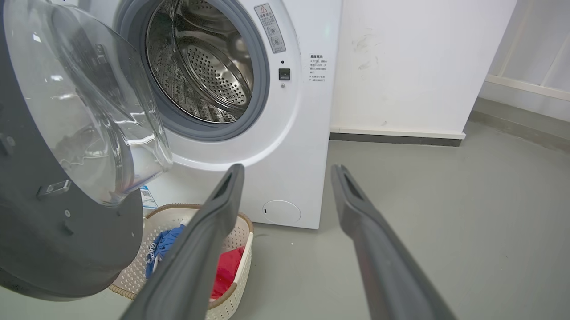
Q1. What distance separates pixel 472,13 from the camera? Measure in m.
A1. 0.782 m

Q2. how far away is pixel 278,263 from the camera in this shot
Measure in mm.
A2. 623 mm

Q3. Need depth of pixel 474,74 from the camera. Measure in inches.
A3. 35.2 in

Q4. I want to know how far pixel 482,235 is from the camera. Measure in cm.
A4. 67.2 cm

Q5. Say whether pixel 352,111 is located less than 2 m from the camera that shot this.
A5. Yes

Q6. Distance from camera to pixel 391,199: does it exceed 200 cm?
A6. No

